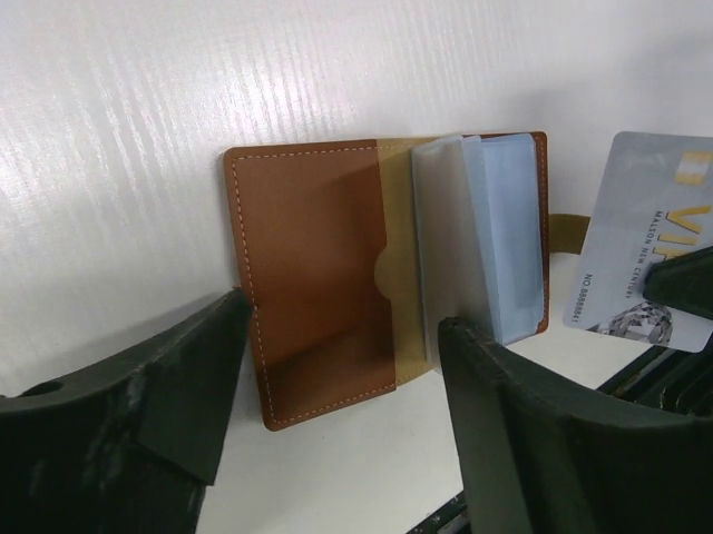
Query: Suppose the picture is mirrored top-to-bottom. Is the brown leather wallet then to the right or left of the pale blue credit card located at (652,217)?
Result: left
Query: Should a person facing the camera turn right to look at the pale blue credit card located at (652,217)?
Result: no
